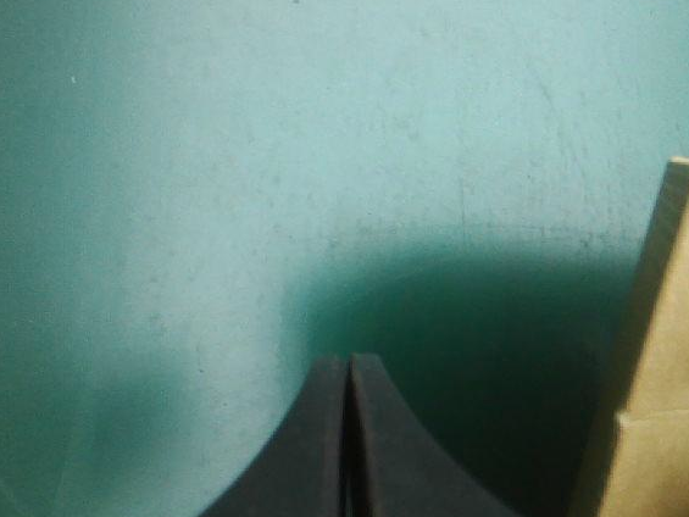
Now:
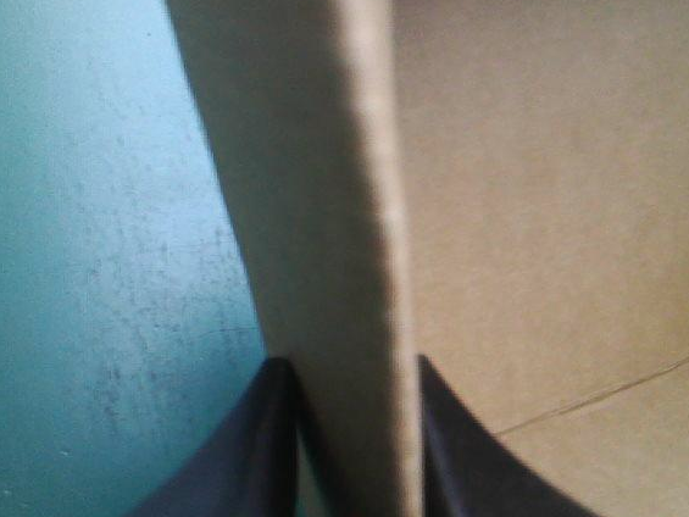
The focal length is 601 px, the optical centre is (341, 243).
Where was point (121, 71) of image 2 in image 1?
[633, 67]
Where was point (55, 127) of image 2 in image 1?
[578, 104]
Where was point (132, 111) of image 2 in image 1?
[636, 112]
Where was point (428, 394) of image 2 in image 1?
on the gripper
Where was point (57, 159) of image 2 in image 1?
[576, 138]
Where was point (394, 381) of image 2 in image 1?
moved
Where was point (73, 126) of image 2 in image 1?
[592, 109]
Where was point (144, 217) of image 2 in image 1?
[634, 226]
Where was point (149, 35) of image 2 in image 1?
[657, 39]
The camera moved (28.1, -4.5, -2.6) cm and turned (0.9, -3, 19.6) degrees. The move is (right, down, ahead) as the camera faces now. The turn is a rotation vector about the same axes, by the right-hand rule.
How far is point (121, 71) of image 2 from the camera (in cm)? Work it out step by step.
Match in image 1: (633, 67)
Lens distortion: small
Without the rotation = (633, 67) rotated by (-0.9, 3, -19.6) degrees = (594, -22)
Shift in x = 594 − 121 = 473 px
Pixels from centre = 594 − 341 = 253 px
Depth = (focal length × move right − pixels from centre × move ahead) / shift = (601 × 28.1 − 253 × (-2.6)) / 473 = (16888.1 − (-657.8)) / 473 = 17545.9 / 473 = 37.1 cm
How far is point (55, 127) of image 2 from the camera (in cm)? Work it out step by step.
Match in image 1: (578, 104)
Lens distortion: small
Without the rotation = (578, 104) rotated by (-0.9, 3, -19.6) degrees = (553, 33)
Shift in x = 553 − 55 = 498 px
Pixels from centre = 553 − 341 = 212 px
Depth = (focal length × move right − pixels from centre × move ahead) / shift = (601 × 28.1 − 212 × (-2.6)) / 498 = (16888.1 − (-551.2)) / 498 = 17439.3 / 498 = 35.0 cm
